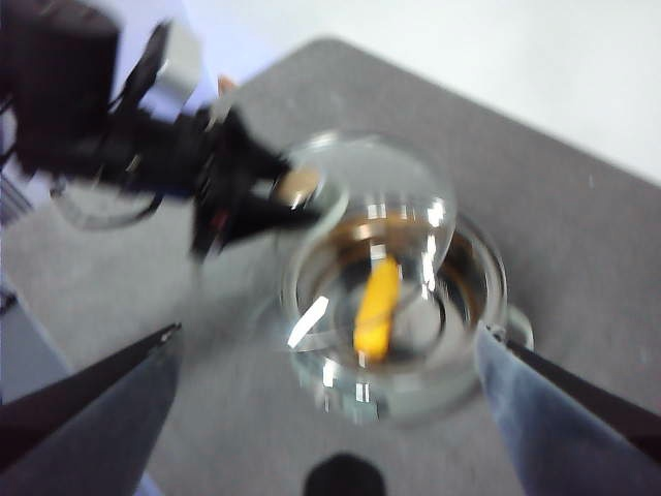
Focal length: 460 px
**Determine the axial distance between the fingertips and the corn.**
0.356 metres

**What side-to-side motion aligns the claw with the corn?**
right: 0.045 metres

